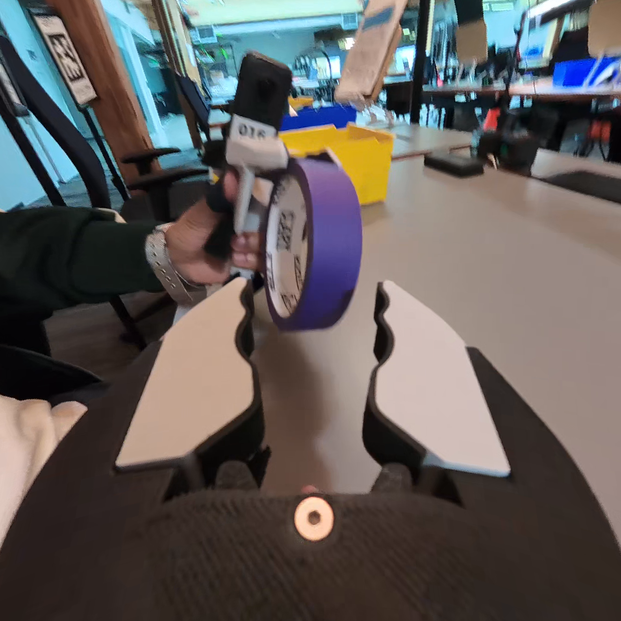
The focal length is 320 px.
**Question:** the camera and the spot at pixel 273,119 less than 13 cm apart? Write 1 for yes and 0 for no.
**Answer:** 0

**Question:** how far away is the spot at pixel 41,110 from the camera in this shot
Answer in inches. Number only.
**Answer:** 32.2

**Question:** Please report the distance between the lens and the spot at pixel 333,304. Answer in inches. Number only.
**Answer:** 6.3

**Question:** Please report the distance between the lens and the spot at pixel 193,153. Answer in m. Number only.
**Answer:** 4.684

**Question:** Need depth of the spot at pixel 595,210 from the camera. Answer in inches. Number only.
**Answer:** 17.0

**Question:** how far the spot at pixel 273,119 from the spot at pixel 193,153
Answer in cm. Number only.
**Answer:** 520.2

